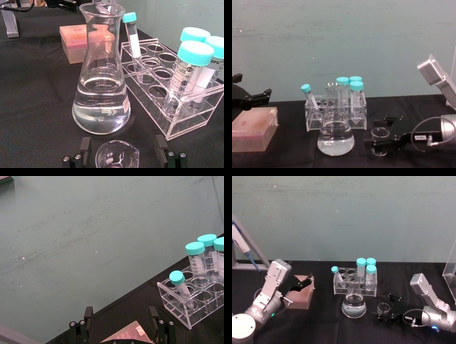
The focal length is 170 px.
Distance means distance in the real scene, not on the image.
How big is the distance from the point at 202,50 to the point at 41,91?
9.78 inches

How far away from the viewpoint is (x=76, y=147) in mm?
210

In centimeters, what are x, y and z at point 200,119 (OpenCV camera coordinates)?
(13.4, 5.3, 24.7)

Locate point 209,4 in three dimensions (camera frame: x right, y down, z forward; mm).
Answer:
(403, -328, 675)

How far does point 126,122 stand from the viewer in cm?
24.7

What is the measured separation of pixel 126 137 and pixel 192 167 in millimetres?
87

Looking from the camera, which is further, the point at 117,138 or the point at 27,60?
the point at 27,60

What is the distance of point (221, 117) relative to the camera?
263 millimetres

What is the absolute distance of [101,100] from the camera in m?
0.199

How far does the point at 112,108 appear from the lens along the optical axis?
0.678 ft

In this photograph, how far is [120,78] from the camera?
0.662 feet

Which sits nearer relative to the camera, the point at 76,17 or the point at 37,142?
the point at 37,142

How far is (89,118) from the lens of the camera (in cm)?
20.7

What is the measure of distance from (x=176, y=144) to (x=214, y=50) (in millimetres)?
128

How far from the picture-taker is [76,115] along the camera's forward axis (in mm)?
219

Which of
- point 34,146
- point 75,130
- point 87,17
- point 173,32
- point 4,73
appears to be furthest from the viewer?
point 173,32

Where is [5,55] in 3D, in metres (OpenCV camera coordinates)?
(-0.235, -0.063, 0.373)

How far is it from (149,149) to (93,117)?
0.084 metres

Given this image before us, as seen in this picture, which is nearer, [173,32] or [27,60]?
[27,60]

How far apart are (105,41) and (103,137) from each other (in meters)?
0.127

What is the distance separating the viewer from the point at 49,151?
204 mm

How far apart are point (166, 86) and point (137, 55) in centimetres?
8.8

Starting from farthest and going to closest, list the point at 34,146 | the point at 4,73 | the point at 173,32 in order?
the point at 173,32
the point at 4,73
the point at 34,146
